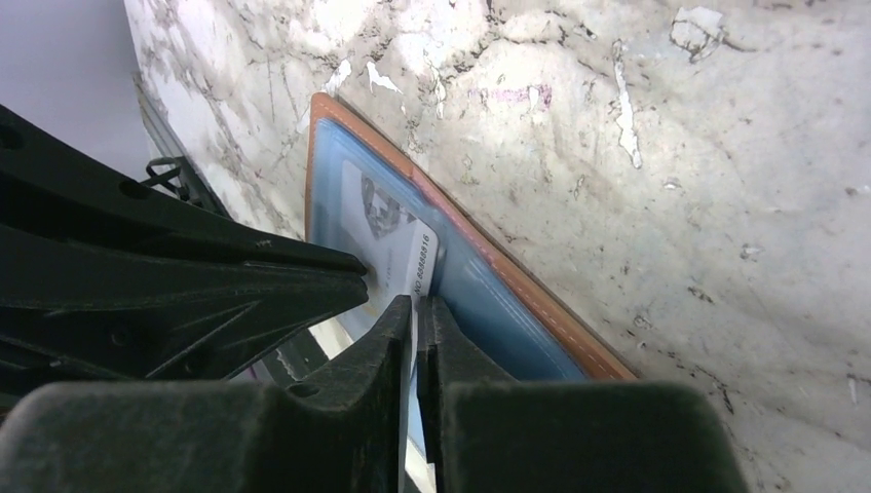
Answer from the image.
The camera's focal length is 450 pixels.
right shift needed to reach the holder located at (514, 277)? Yes.
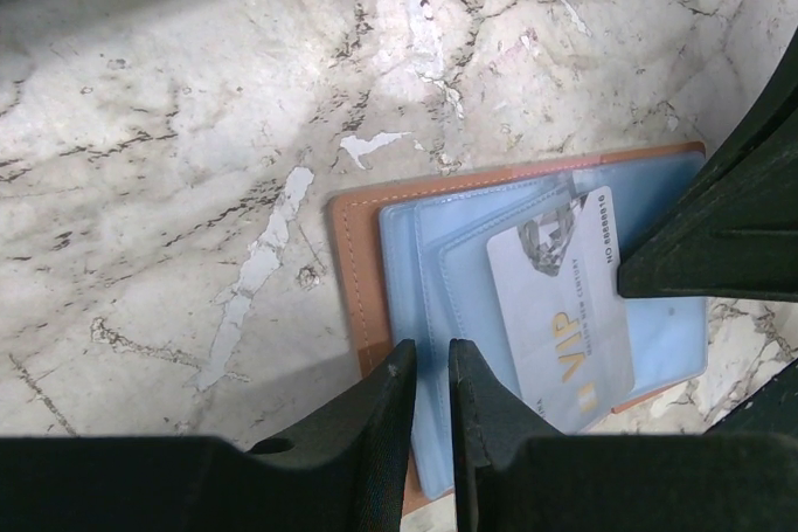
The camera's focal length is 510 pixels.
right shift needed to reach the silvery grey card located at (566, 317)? Yes.
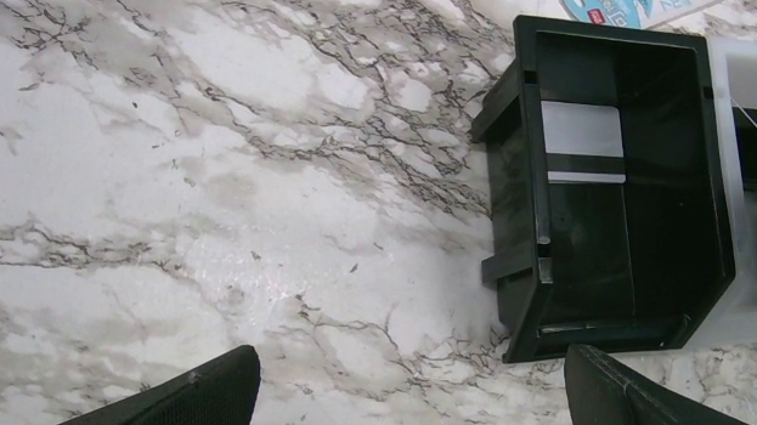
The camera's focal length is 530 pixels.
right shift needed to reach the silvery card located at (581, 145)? Yes.
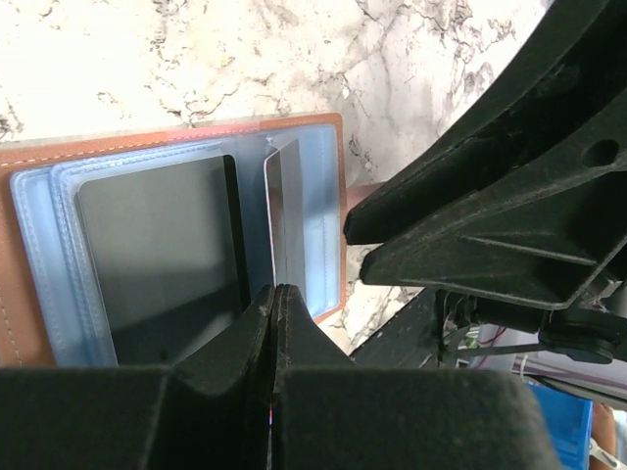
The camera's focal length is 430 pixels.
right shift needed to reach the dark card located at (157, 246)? No.
